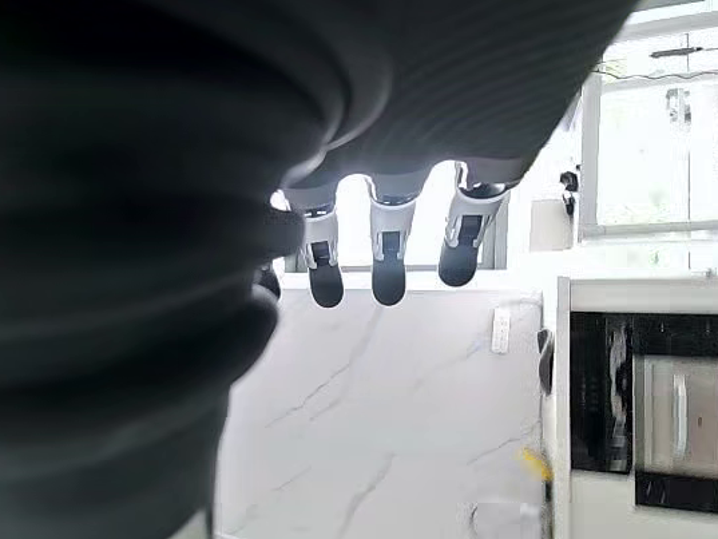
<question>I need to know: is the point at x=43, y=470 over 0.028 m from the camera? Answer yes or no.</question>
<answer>Yes</answer>
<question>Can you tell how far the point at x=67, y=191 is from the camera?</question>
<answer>0.049 m</answer>
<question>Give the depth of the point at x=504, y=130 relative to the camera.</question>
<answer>0.090 m</answer>
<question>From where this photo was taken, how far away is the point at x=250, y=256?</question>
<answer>0.069 m</answer>
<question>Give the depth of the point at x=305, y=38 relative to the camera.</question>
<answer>0.058 m</answer>
